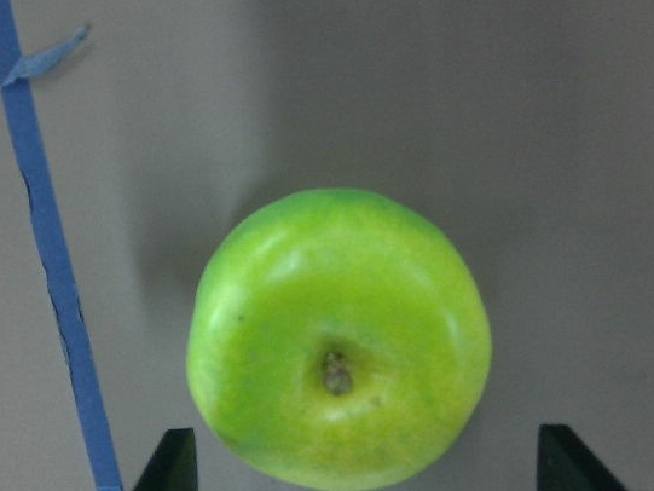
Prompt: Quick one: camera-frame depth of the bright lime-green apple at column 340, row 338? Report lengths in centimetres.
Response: The bright lime-green apple at column 340, row 338 sits about 14.8 cm away.

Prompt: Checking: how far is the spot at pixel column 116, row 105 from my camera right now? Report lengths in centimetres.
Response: I'd estimate 17.1 cm.

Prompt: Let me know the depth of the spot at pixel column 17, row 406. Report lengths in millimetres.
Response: Looks like 186 mm.

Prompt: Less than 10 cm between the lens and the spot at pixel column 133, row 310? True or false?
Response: False

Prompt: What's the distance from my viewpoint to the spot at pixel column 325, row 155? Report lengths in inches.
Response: 6.8 in or so.

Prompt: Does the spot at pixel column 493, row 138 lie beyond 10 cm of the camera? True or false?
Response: True

